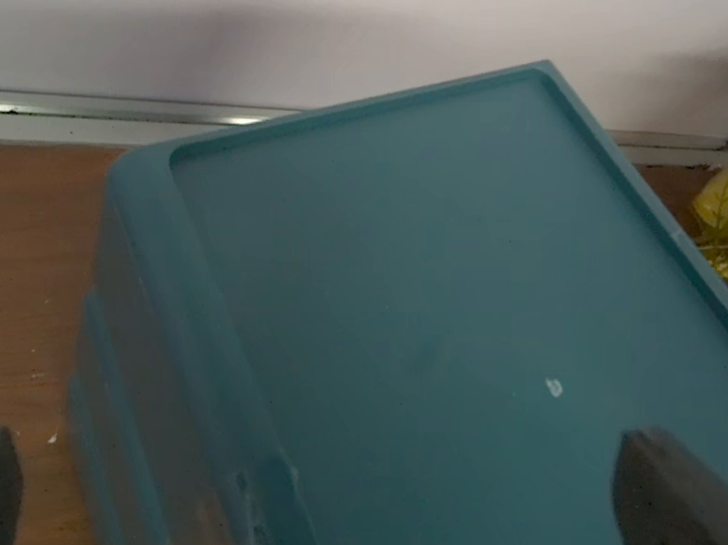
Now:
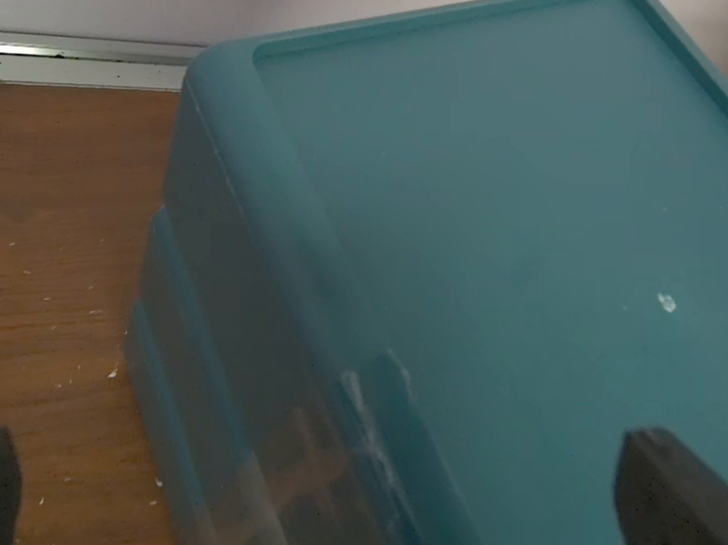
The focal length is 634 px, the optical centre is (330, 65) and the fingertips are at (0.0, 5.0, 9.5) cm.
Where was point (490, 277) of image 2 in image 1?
[384, 370]
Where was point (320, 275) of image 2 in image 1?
[221, 379]
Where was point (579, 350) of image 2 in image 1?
[464, 438]
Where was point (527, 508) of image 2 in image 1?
out of view
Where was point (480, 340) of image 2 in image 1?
[370, 433]
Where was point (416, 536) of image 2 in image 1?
out of view
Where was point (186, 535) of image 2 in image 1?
out of view
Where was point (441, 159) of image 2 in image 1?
[346, 253]
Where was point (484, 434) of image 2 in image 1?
[366, 527]
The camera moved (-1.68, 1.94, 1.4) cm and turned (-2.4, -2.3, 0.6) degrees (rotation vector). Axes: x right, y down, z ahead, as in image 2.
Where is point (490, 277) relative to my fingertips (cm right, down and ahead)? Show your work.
In image 1: (384, 370)
Lens distortion: small
Corrected for the turn = (384, 370) rotated by (2.4, 2.3, -0.6) degrees = (411, 338)
Shift in x = 411 − 490 = -79 px
Pixels from centre = 411 − 330 = 81 px
Depth = (focal length × move right − pixels from centre × move ahead) ÷ shift = (634 × (-1.68) − 81 × 1.4) ÷ (-79) = (-1065.12 − 113.4) ÷ (-79) = -1178.52 ÷ (-79) = 14.9 cm
Right of the camera ≈ 3.8 cm
Down from the camera ≈ 4.6 cm
Offset = (right, down, depth) − fingertips = (3.8, 4.6, 14.9) − (0.0, 5.0, 9.5) = (3.8, -0.4, 5.4) cm
Between the fingers? no
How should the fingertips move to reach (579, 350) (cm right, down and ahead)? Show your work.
In image 1: (464, 438)
Lens distortion: small
Corrected for the turn = (464, 438) rotated by (2.4, 2.3, -0.6) degrees = (491, 405)
Shift in x = 491 − 579 = -88 px
Pixels from centre = 491 − 330 = 161 px
Depth = (focal length × move right − pixels from centre × move ahead) ÷ shift = (634 × (-1.68) − 161 × 1.4) ÷ (-88) = (-1065.12 − 225.4) ÷ (-88) = -1290.52 ÷ (-88) = 14.7 cm
Right of the camera ≈ 5.8 cm
Down from the camera ≈ 6.2 cm
Offset = (right, down, depth) − fingertips = (5.8, 6.2, 14.7) − (0.0, 5.0, 9.5) = (5.8, 1.2, 5.2) cm
Between the fingers? no
